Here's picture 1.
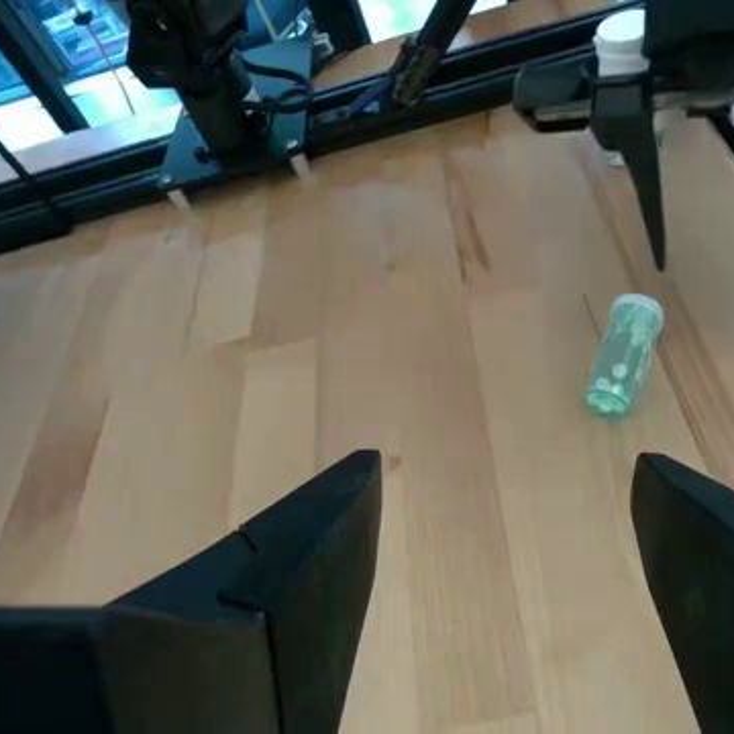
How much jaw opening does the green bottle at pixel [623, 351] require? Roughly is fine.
3 centimetres
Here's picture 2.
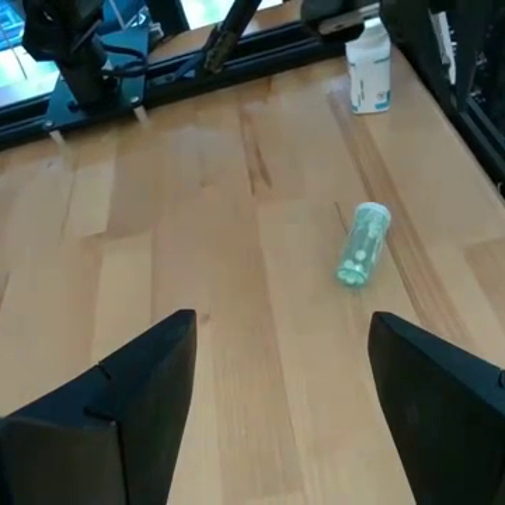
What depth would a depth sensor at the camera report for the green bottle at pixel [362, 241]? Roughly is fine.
33 centimetres
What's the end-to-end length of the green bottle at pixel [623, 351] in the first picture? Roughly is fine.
7 centimetres
